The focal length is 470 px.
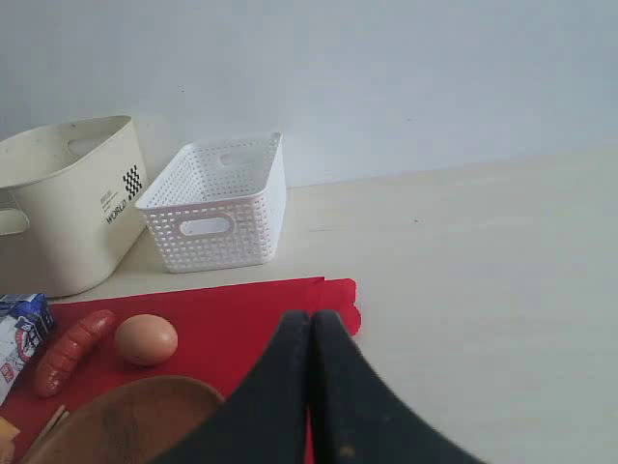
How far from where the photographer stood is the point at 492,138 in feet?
2.208

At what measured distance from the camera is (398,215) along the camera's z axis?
0.591 m

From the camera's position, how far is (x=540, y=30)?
0.601 meters

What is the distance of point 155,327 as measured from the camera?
0.411m

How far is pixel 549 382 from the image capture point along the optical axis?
1.129 ft

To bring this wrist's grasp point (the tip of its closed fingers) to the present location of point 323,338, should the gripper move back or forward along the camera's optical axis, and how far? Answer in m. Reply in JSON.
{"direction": "back", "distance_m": 0.021}

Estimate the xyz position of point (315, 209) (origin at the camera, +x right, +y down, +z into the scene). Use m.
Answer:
(0.011, -0.005, 0.633)

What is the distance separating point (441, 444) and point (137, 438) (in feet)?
1.116

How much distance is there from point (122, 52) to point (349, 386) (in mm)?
658

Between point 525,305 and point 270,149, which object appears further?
point 270,149

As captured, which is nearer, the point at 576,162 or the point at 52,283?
the point at 52,283

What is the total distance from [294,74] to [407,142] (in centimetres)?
18.4

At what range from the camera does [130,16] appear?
0.615 m

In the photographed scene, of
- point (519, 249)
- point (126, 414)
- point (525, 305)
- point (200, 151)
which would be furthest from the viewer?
point (200, 151)

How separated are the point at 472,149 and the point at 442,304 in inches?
12.73

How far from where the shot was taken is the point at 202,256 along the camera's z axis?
1.720 feet

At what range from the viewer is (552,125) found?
2.166 feet

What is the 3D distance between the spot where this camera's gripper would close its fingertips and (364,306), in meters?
0.332

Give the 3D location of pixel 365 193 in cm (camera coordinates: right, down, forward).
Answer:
(8.1, -2.7, 65.5)

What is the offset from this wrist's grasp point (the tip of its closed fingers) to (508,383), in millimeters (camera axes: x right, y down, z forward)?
(144, 89, 228)

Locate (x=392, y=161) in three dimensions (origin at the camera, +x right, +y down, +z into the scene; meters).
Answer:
(0.125, -0.075, 0.695)

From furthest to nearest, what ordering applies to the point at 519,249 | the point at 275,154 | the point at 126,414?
the point at 275,154 → the point at 519,249 → the point at 126,414

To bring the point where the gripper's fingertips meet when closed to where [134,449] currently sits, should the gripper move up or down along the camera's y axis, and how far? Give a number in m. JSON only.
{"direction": "down", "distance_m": 0.134}

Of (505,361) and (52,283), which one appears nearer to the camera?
(505,361)

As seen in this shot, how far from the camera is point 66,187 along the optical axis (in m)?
0.491

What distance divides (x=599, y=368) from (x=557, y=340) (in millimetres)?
35

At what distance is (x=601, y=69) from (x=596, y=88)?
0.083ft
